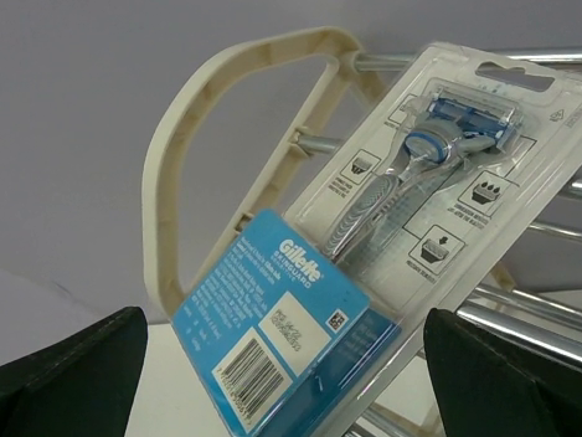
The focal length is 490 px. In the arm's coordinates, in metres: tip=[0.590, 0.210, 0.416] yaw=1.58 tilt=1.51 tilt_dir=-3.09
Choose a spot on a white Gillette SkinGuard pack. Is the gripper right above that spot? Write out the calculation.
White Gillette SkinGuard pack: pixel (300, 325)
Going straight down, the gripper lands at: (330, 345)
Offset right in the picture ≈ -0.012 m
Offset up in the picture ≈ 0.010 m
Picture right, in the arm's axes = (cos(yaw), sin(yaw)) = (cos(1.58), sin(1.58)) = (-0.009, 1.000)
Picture up, in the arm's axes = (-sin(yaw), cos(yaw)) = (-1.000, -0.009)
Move = offset right * picture right + offset up * picture up = -0.012 * (-0.009, 1.000) + 0.010 * (-1.000, -0.009) = (-0.010, -0.012) m
New position = tip + move = (0.590, 0.210) + (-0.010, -0.012) = (0.580, 0.198) m
Length of the move = sqrt((-0.010)^2 + (-0.012)^2) = 0.016 m
Lined up (within 0.02 m)? 0.016 < 0.02, so yes
